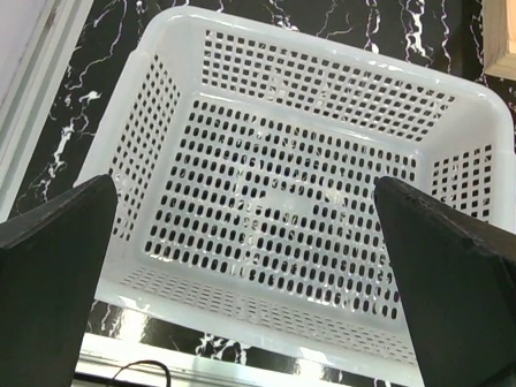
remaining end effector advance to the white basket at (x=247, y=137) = 226 mm
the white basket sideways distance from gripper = left 8 mm
